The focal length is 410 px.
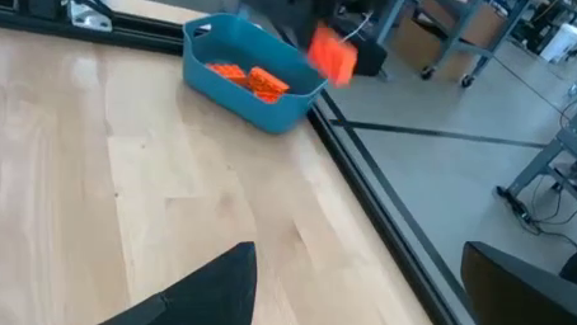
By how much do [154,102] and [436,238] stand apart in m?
1.77

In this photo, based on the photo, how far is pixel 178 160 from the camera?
1.606ft

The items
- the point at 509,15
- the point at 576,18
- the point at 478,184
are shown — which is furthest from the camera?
the point at 576,18

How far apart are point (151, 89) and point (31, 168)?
0.21m

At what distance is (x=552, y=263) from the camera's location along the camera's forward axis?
2206mm

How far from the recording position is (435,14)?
346.3cm

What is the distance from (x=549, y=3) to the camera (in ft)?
16.16

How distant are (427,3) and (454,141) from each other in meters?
1.32

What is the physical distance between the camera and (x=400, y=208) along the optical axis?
2.07 meters

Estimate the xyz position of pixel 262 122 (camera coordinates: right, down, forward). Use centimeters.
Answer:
(-3.5, -5.5, 58.4)

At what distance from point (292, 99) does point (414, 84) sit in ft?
10.60

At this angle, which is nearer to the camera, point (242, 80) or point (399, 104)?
point (242, 80)

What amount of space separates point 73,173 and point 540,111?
502.3cm

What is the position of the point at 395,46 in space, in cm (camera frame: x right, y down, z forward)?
(97.8, -104.9, 371.6)

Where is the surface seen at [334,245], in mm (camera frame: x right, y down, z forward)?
(55, 97, 473)

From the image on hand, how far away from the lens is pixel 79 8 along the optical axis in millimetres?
612

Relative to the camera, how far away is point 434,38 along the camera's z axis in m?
3.48

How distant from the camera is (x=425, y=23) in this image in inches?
140.36

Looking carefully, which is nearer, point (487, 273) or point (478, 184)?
point (487, 273)

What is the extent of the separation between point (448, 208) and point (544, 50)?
4205 mm

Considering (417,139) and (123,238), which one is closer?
(123,238)

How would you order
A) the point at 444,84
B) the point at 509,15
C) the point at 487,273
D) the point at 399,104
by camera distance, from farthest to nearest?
the point at 444,84
the point at 509,15
the point at 399,104
the point at 487,273

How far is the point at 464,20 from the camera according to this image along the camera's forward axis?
3281 millimetres
